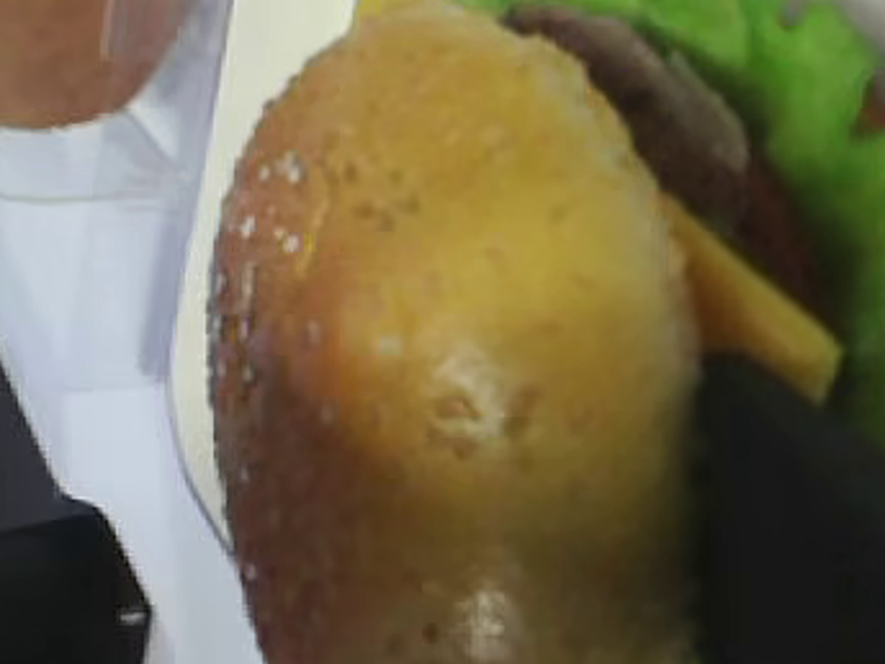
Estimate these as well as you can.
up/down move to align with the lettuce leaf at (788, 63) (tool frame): up: 2.4 centimetres
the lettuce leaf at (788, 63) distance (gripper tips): 6.8 centimetres
